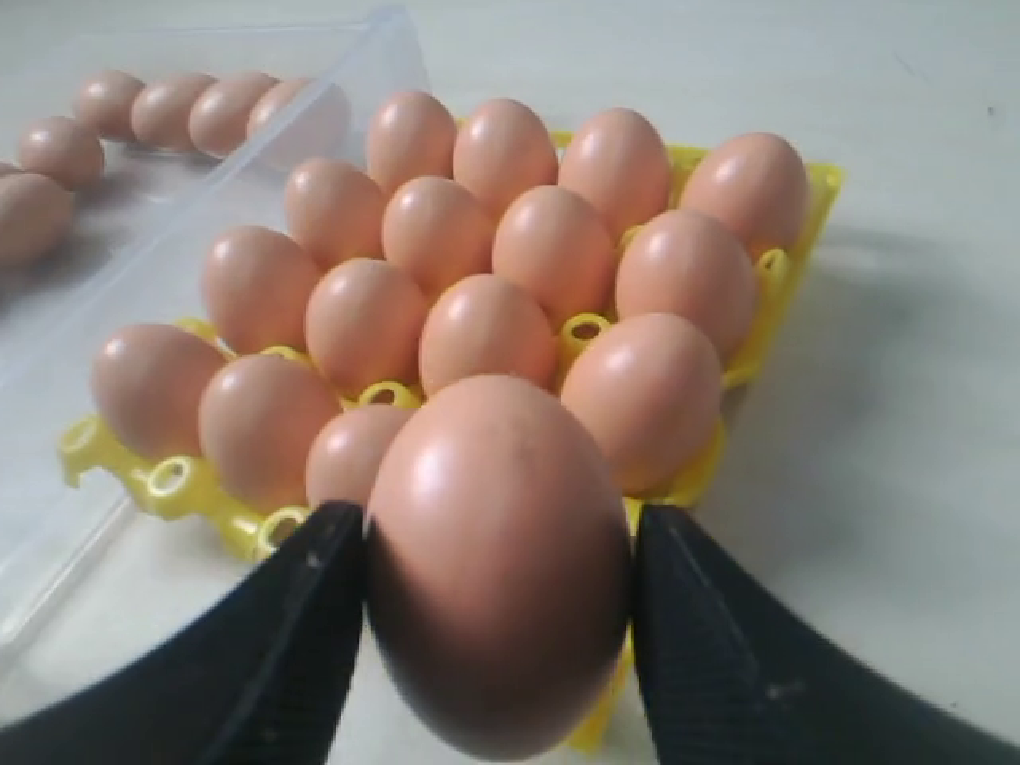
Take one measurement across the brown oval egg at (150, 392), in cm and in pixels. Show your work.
Real span ≈ 4.3 cm
Opposite edges: (134, 452), (170, 325)
Apparent span = √((170 - 134)² + (452 - 325)²) = 132 px
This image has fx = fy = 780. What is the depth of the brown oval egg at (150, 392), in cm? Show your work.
Depth = focal length × real span / apparent span = 780 × 4.3 / 132 = 25.4 cm
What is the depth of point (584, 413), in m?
0.22
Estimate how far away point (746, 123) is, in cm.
40.4
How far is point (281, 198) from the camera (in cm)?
35.2
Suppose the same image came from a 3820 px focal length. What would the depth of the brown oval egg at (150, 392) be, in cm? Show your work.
Depth = focal length × real span / apparent span = 3820 × 4.3 / 132 = 124.4 cm
